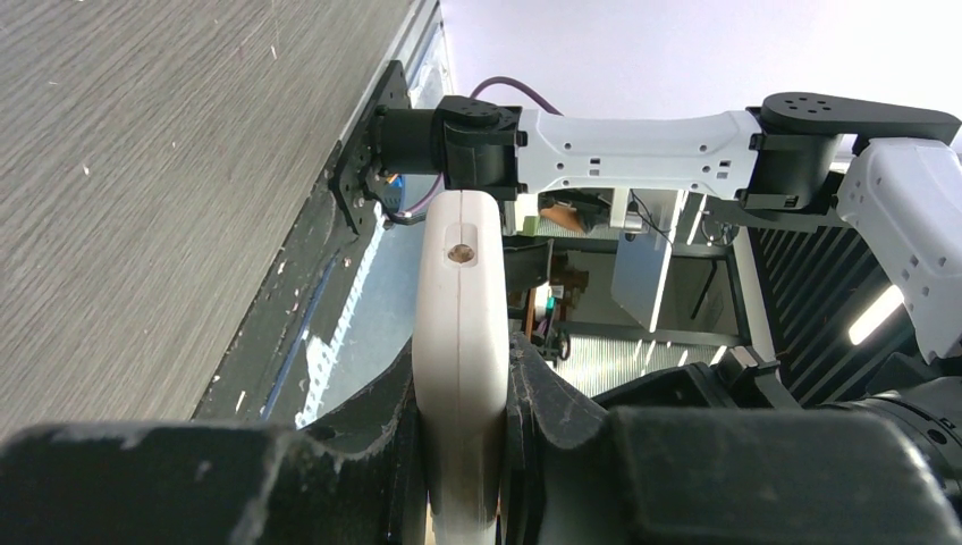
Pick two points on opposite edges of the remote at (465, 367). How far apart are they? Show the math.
Real size ≈ 1.6 cm
Edges: (412, 367), (507, 367)
Size in pixels = 507 - 412 = 95 px
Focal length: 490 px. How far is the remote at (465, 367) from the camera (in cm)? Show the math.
Depth = focal length × real size / size in pixels = 490 × 1.6 / 95 = 8.3 cm
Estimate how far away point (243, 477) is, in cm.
3.3
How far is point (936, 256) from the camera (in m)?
0.271
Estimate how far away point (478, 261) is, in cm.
9.1
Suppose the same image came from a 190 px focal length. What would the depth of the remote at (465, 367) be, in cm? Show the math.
Depth = focal length × real size / size in pixels = 190 × 1.6 / 95 = 3.2 cm
